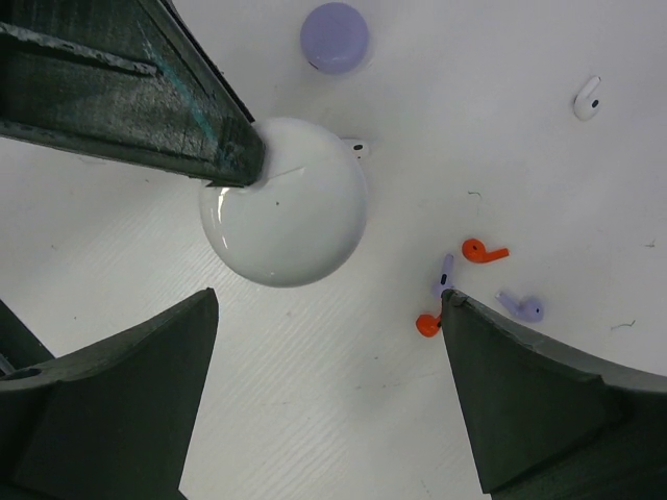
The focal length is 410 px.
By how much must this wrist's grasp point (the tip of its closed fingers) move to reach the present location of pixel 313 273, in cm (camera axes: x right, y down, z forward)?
(-0.4, -1.1, -3.4)

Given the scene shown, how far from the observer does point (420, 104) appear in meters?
0.296

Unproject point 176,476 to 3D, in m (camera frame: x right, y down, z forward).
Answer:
(-0.043, 0.062, 0.111)

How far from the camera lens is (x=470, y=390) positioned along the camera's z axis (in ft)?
0.389

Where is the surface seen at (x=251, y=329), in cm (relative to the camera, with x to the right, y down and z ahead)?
(-6.0, 5.7, 29.8)

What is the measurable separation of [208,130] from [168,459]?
86 millimetres

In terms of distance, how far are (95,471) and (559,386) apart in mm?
86

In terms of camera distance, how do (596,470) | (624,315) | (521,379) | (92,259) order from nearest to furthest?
(596,470)
(521,379)
(624,315)
(92,259)

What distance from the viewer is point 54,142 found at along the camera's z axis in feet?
0.323

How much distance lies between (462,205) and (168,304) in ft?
0.748

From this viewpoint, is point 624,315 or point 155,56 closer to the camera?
point 155,56

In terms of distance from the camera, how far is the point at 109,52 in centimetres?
10.0

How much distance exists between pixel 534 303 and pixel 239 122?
0.247 metres

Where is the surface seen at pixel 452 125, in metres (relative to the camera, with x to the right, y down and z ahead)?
(0.086, -0.091, 0.293)

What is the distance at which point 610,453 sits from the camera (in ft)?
0.202

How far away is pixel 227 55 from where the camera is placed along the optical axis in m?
0.310

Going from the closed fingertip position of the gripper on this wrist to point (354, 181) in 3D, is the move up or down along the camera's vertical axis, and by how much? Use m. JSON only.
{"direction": "up", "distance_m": 0.036}

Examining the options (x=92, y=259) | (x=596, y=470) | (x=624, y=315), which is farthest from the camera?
(x=92, y=259)

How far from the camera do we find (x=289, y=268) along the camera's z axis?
113mm

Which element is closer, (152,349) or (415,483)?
(152,349)

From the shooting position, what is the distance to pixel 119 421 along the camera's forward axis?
81 millimetres

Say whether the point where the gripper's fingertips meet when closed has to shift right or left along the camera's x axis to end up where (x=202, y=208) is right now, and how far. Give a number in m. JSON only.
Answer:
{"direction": "left", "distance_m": 0.035}

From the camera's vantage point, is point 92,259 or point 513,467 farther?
point 92,259

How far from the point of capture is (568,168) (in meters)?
0.285

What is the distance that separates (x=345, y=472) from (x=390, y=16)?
1.098ft

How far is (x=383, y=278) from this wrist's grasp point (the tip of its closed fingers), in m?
0.147

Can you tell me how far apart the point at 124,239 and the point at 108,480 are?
26.4 cm
